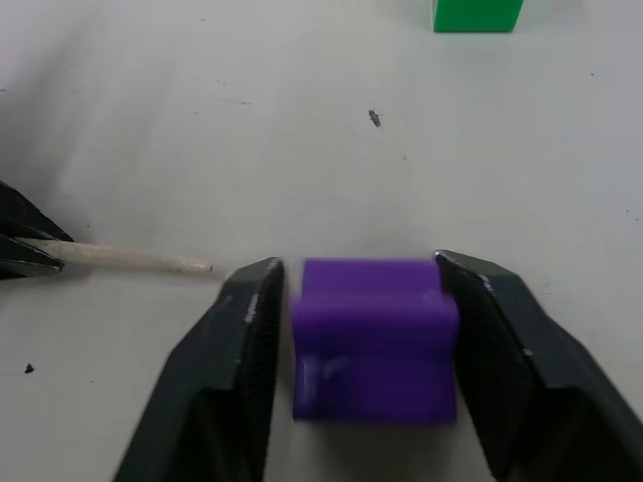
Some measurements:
The purple block is roughly 31 mm across.
